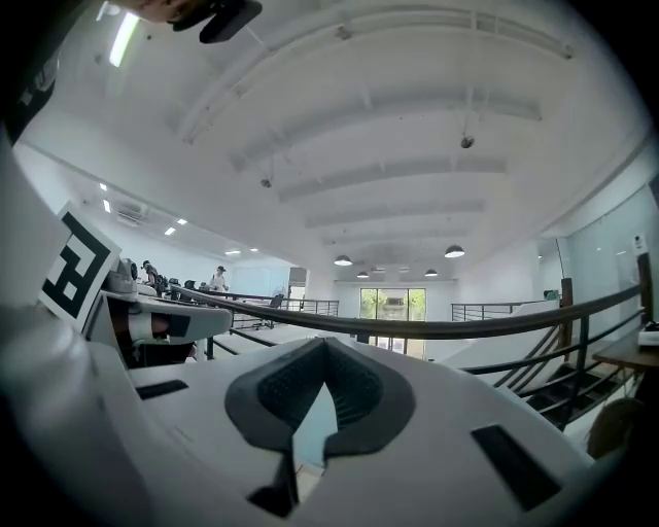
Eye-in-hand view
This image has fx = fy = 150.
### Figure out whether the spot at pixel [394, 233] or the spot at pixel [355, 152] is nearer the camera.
spot at pixel [355, 152]

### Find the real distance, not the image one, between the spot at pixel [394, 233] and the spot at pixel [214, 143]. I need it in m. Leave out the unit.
5.70

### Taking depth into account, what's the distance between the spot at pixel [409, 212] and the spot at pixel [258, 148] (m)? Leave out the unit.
4.14

